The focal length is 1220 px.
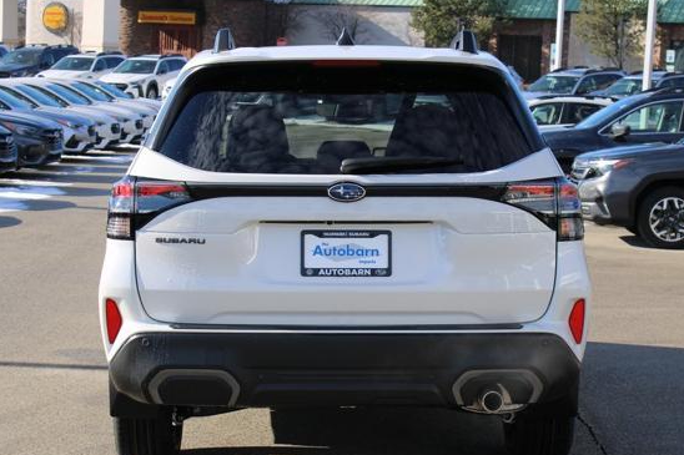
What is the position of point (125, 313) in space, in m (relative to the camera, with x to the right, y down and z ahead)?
(-0.86, 0.34, 4.87)

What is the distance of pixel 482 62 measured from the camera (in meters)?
5.06

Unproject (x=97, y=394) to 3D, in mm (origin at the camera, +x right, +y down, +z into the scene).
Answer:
(-1429, 979, 7176)

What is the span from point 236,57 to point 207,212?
2.22 feet

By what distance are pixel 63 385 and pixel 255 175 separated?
10.3 feet

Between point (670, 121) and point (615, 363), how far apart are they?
10514mm

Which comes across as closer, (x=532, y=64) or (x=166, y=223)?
(x=166, y=223)

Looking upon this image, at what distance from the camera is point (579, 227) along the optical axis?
16.2 feet

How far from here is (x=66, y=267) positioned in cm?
1220

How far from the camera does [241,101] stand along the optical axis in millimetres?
5046

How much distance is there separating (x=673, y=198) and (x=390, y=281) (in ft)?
32.9

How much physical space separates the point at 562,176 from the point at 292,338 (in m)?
1.28

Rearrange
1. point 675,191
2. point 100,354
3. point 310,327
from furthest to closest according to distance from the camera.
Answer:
point 675,191 → point 100,354 → point 310,327

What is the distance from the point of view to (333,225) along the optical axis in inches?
187

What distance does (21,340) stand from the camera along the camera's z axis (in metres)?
8.68

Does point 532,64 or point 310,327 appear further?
point 532,64

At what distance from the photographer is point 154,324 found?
482 cm

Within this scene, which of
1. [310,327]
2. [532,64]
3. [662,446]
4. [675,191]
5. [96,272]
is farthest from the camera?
[532,64]

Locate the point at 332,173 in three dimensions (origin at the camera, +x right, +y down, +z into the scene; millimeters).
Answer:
(-36, -209, 4777)

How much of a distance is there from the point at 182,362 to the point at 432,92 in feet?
4.96

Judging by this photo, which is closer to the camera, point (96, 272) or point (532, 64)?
point (96, 272)

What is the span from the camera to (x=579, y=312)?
4.94 meters

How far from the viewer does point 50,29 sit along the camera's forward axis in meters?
68.3
